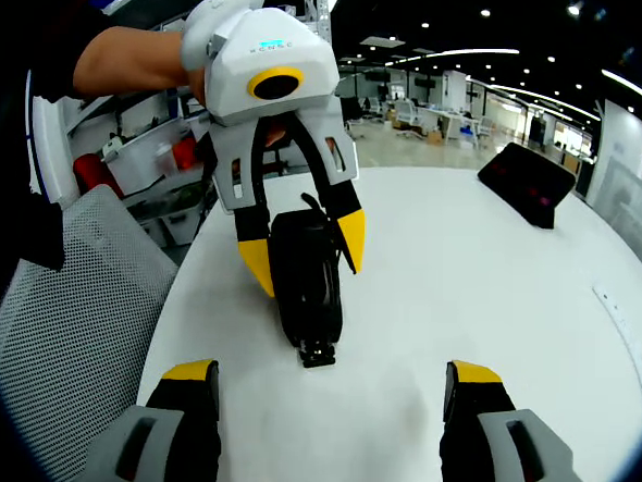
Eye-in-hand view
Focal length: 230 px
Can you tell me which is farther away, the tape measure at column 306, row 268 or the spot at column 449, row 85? the spot at column 449, row 85
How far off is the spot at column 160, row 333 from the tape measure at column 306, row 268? about 17.6 cm
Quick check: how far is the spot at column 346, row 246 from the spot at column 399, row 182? about 30.6 cm
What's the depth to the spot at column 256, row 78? about 8.3 cm
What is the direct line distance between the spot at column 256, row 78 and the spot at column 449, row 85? about 593.0 cm
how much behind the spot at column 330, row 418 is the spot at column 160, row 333 about 5.9 cm
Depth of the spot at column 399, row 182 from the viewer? about 41.4 cm
